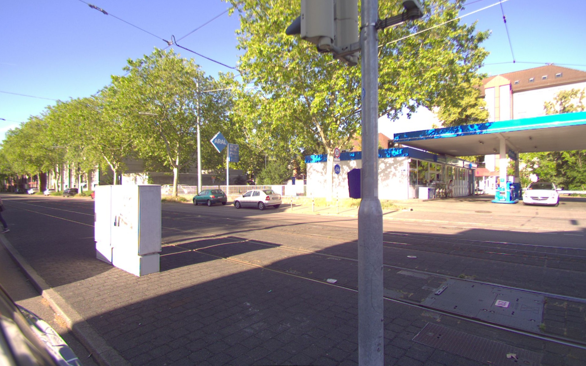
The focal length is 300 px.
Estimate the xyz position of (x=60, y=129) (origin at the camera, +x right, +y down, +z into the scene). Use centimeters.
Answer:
(-3575, -799, 4781)

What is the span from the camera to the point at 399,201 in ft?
73.1

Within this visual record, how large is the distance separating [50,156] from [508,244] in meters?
73.2

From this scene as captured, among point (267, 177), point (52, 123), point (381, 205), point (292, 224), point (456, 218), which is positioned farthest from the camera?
point (52, 123)

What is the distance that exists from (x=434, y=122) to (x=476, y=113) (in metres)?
6.24

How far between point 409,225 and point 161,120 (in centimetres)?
2765

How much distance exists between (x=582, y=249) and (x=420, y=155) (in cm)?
1899

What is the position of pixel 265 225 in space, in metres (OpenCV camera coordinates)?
(-0.83, 1.50, 10.83)

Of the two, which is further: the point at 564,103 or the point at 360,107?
the point at 564,103

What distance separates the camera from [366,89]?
6.15ft

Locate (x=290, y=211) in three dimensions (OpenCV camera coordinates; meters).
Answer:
(0.12, 1.88, 20.22)

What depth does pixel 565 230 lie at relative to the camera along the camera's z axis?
10.2 metres

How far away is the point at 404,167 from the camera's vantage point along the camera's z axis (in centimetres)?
2284

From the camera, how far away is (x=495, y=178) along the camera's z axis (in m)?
46.8

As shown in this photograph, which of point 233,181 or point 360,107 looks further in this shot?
point 233,181

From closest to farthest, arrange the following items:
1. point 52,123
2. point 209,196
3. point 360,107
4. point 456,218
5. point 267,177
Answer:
point 360,107, point 456,218, point 209,196, point 267,177, point 52,123

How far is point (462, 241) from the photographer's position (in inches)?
294

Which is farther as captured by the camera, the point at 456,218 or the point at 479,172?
the point at 479,172

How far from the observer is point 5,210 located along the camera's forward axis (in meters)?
10.0

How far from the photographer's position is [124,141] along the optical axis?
1494 inches

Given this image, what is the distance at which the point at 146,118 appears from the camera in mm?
29948

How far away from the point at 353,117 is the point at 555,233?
42.9ft

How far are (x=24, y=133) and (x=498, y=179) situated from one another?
87.4 meters
